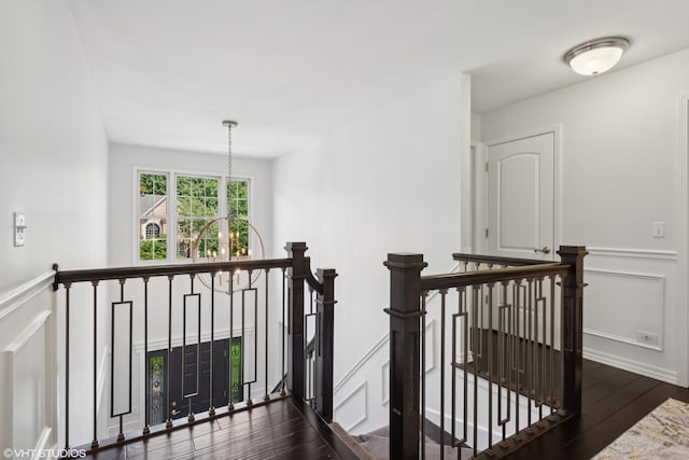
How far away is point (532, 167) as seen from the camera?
139 inches

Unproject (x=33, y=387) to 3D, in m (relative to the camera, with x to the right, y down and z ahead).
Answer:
(-1.23, 0.62, 1.45)

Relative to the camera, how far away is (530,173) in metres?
3.56

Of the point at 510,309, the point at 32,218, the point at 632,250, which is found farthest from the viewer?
the point at 632,250

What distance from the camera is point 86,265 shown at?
2.98 meters

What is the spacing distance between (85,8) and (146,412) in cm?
231

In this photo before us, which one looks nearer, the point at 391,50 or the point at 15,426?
the point at 15,426

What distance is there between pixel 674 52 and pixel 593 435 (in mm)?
2693

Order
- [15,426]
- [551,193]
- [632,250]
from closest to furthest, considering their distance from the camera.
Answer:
[15,426] → [632,250] → [551,193]

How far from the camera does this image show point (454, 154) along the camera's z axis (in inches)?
118

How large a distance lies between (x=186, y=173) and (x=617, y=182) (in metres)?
5.84

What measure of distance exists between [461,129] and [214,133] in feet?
10.9

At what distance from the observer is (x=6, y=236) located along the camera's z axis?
1206mm

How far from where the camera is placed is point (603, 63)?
251 centimetres

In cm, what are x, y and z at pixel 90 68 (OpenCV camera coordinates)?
(-199, -127, 287)

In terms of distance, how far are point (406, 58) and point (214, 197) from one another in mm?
4677

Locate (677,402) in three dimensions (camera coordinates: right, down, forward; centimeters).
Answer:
(213, 110, 234)

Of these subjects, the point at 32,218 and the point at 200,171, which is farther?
the point at 200,171

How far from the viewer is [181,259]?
6148 millimetres

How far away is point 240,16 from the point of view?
2.18 m

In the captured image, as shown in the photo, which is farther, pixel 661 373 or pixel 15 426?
pixel 661 373

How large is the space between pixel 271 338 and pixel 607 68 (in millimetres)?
6506

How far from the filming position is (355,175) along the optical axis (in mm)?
4352
